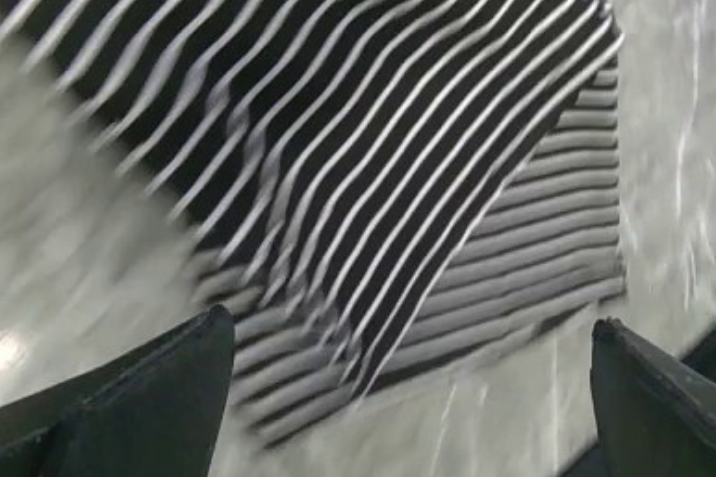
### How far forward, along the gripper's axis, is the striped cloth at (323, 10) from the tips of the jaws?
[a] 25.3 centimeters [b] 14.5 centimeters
[b]

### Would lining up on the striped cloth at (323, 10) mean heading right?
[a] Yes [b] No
[b]

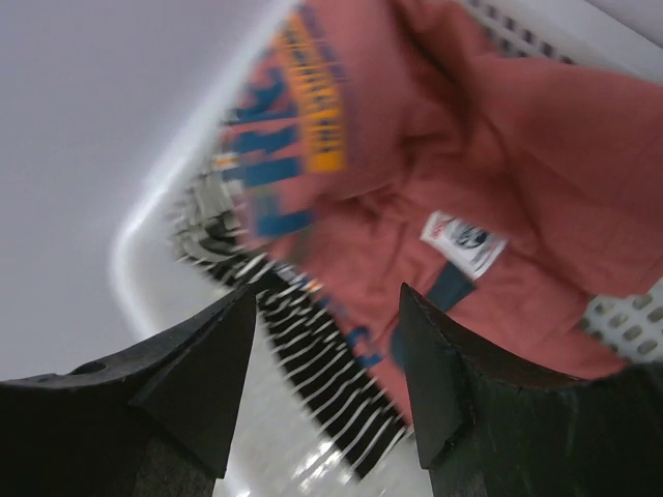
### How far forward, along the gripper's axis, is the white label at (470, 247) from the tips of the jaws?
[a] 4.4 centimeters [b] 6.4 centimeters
[b]

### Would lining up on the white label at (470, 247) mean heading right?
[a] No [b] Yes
[b]

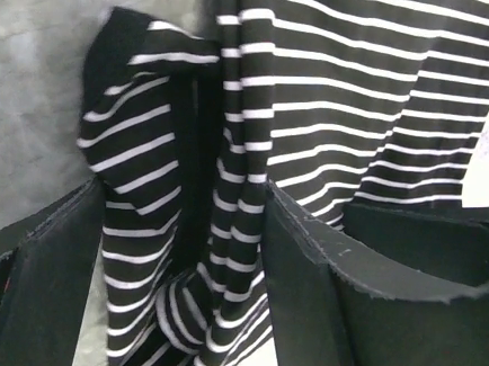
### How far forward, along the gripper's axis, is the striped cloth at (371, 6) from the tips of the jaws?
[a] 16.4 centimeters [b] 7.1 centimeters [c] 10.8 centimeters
[b]

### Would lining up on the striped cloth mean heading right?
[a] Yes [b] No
[a]

